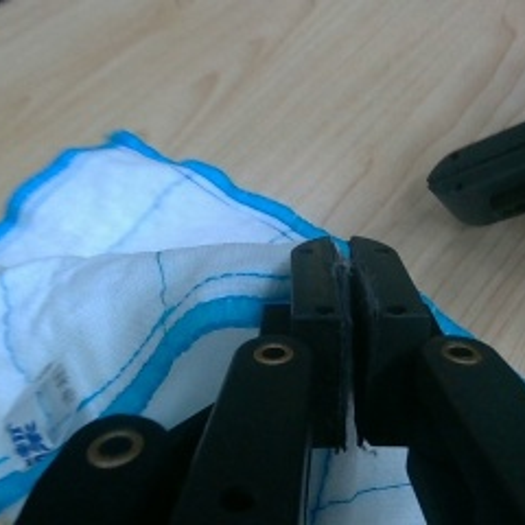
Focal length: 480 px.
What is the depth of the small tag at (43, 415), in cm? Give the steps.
True span: about 2.6 cm
Edge pixels: (11, 452), (71, 385)
Span in pixels = sqrt((71 - 11)^2 + (452 - 385)^2) = 90 px
Depth = focal length * true span / span in pixels = 480 * 2.6 / 90 = 13.9 cm
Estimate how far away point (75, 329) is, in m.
0.149
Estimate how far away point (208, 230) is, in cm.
18.4
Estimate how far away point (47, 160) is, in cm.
20.8
